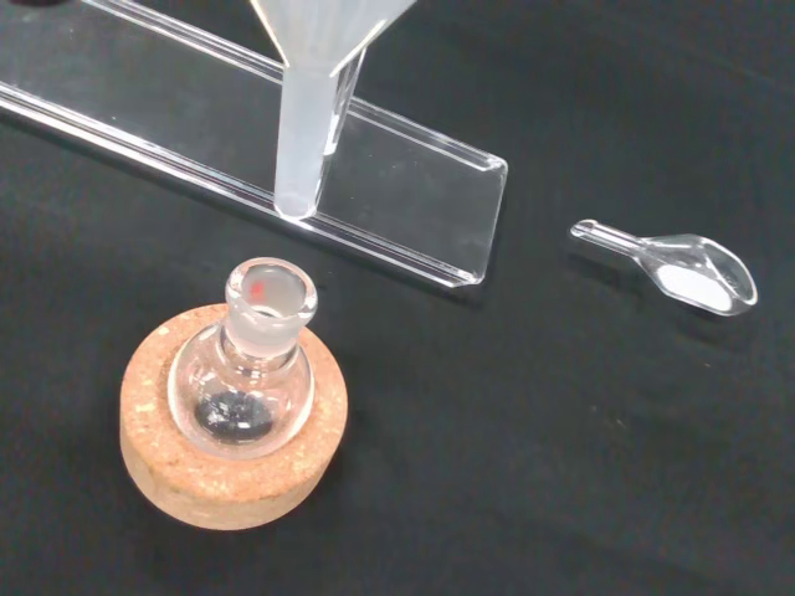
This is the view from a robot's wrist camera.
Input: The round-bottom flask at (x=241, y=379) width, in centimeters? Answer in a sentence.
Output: Side to side, the width of the round-bottom flask at (x=241, y=379) is about 4.4 centimeters.
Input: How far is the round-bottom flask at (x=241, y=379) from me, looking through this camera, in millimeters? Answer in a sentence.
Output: The range from the camera to the round-bottom flask at (x=241, y=379) is 245 millimeters.
